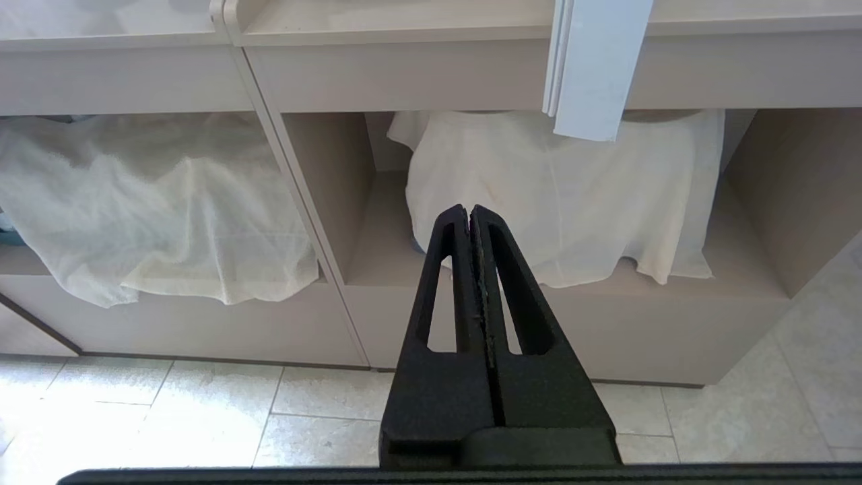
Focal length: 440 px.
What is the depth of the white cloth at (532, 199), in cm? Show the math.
Real span ≈ 52.6 cm
Opposite edges: (406, 200), (712, 198)
Span in pixels = √((712 - 406)² + (200 - 198)²) = 306 px
Depth = focal length × real span / span in pixels = 440 × 52.6 / 306 = 75.6 cm
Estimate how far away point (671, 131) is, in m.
0.65
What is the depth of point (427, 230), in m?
0.79
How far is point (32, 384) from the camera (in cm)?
120.5
